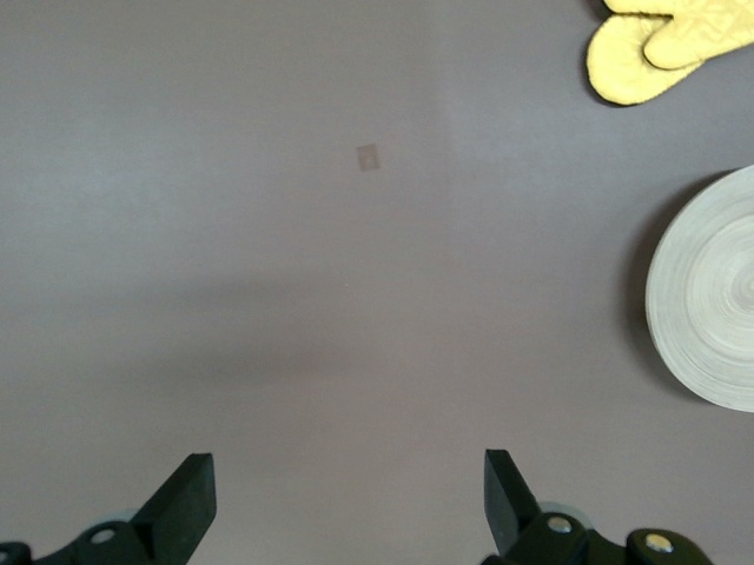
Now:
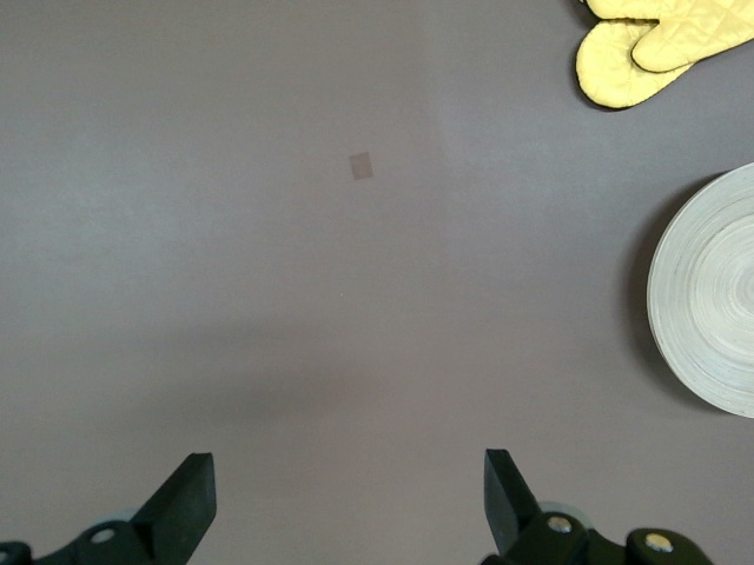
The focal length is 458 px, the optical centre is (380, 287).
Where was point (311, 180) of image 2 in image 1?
[317, 171]
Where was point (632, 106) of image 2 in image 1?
[640, 103]
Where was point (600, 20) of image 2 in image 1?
[613, 13]
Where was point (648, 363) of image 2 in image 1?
[643, 356]
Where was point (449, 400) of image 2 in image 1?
[449, 389]
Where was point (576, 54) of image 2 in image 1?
[587, 48]
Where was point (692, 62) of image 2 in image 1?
[703, 60]
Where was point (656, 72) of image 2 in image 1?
[667, 69]
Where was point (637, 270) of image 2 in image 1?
[637, 266]
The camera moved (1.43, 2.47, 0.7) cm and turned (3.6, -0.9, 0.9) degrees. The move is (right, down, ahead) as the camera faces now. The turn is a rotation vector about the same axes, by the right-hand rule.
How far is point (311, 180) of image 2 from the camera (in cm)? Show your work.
Same point in image 1: (317, 171)
Lens distortion: small
Corrected for the turn = (317, 171) rotated by (-3.6, 0.9, -0.9) degrees = (324, 202)
Disparity in y = 202 - 180 = 22 px
Pixels from centre = 202 - 287 = -85 px
Depth = (focal length · move down - pixels from centre · move ahead) / disparity = (458 · 2.47 - (-85) · 0.7) / 22 = (1131.26 - (-59.5)) / 22 = 1190.76 / 22 = 54.1 cm
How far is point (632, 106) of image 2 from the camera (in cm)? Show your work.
Same point in image 1: (640, 103)
Lens distortion: small
Corrected for the turn = (640, 103) rotated by (-3.6, 0.9, -0.9) degrees = (641, 130)
Disparity in y = 130 - 106 = 24 px
Pixels from centre = 130 - 287 = -157 px
Depth = (focal length · move down - pixels from centre · move ahead) / disparity = (458 · 2.47 - (-157) · 0.7) / 24 = (1131.26 - (-109.9)) / 24 = 1241.16 / 24 = 51.7 cm
